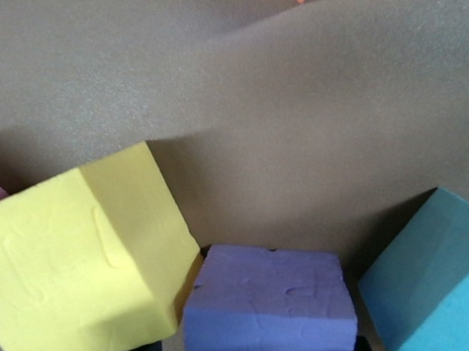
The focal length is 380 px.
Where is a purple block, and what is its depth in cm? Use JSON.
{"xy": [269, 319], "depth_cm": 13.0}
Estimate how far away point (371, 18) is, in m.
0.153
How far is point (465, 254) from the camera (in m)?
0.131
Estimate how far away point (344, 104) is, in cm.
16.4
